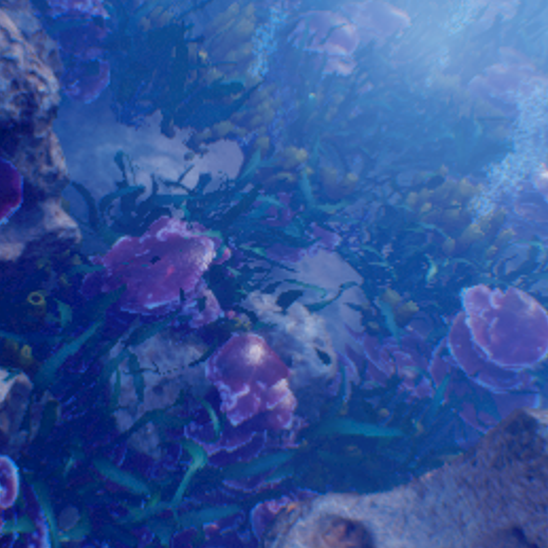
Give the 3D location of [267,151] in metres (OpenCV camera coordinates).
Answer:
(-0.12, -1.39, 7.67)

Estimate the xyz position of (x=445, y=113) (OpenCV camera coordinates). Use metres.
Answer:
(2.52, -2.45, 10.63)

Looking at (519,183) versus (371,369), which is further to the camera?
(519,183)

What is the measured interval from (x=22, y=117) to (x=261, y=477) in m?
3.53

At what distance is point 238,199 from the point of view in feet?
23.4

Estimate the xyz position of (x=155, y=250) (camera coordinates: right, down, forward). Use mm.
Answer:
(-1056, -206, 5791)

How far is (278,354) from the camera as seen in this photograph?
20.8ft

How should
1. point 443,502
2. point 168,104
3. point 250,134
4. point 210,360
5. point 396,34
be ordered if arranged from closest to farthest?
point 443,502 < point 210,360 < point 168,104 < point 250,134 < point 396,34

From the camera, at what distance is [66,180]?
17.8ft

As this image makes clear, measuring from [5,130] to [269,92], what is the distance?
4619 mm

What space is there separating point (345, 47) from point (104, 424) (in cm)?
668

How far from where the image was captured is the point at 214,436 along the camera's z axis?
5.33 m

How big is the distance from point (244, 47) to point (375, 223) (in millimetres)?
2707

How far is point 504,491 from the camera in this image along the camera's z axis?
479cm

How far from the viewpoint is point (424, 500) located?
16.6 ft

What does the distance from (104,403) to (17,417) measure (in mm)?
797

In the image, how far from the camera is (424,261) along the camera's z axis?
25.5ft

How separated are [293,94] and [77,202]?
360 centimetres

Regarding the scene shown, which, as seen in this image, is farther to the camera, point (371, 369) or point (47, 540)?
point (371, 369)

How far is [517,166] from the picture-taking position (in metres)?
10.9

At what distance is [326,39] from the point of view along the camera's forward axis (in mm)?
9560

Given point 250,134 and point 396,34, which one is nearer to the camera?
point 250,134

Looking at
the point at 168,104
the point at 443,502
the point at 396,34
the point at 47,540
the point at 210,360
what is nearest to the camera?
the point at 47,540
